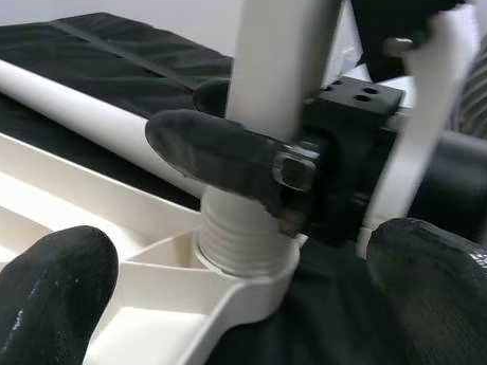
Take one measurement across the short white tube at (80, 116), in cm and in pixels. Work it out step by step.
Actual size ≈ 2.7 cm
Endpoints: (73, 130), (91, 97)
Size in the image = √((91 − 73)² + (130 − 97)²) = 38 px
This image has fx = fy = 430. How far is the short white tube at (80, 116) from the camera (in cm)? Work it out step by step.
Distance from the camera = focal length × actual size ÷ size in the image = 430 × 2.7 ÷ 38 = 30.6 cm
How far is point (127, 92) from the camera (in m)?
0.384
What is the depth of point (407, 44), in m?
0.131
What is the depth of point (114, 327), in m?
0.176
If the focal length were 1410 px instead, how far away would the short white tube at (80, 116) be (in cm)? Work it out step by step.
Distance from the camera = focal length × actual size ÷ size in the image = 1410 × 2.7 ÷ 38 = 100.2 cm
